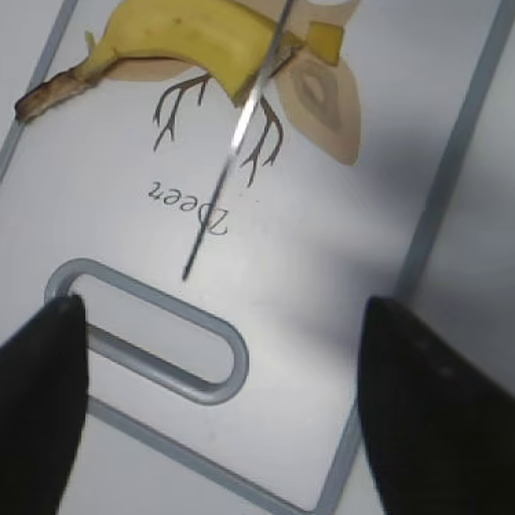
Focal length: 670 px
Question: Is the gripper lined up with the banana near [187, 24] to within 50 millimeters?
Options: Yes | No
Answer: Yes

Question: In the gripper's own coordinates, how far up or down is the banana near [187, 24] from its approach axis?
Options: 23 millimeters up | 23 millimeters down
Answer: 23 millimeters up

